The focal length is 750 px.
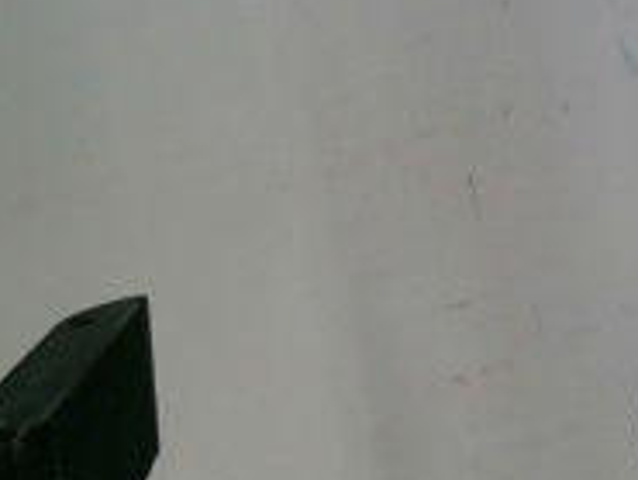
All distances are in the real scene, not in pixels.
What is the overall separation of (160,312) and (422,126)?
0.111 m

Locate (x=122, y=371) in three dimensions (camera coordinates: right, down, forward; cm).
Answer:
(-2.4, 1.6, 9.2)

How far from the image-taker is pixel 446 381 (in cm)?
26.8

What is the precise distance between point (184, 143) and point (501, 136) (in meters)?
0.110

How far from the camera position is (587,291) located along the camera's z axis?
0.884ft

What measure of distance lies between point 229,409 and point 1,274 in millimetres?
90

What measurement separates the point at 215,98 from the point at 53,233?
0.235ft

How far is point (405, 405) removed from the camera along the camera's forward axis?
26.7 cm

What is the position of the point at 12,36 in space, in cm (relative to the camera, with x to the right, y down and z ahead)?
(-10.1, -6.7, 25.4)

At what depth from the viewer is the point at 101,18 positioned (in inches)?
10.07

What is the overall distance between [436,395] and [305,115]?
10.9cm

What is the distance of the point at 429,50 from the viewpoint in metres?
0.263

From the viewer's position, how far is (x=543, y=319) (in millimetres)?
269

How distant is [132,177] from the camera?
0.848 ft

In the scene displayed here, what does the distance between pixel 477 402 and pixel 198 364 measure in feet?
0.333

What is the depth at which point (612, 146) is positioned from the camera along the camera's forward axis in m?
0.268

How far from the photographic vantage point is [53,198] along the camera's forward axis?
0.257 meters

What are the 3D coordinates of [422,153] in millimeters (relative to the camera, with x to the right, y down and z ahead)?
(36, -30, 264)
